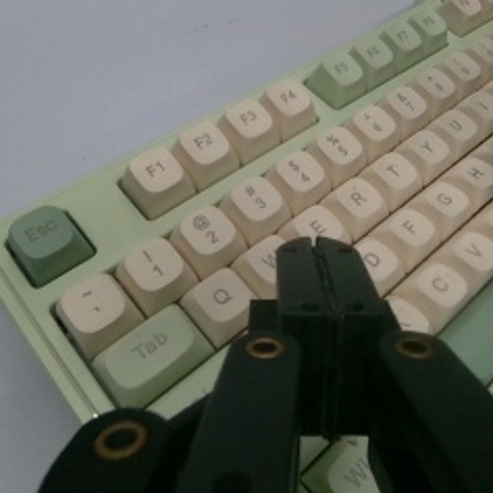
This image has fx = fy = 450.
Q1. How is the green spacebar positioned relative to the camera? Give its x, y, z in mm, where the axes are x right, y down, z forward.
A1. (63, 25, 129)

Q2. If the camera's axes are x right, y down, z forward, what are the coordinates of the green Esc key relative to the camera, in mm?
A2. (-60, -1, 125)

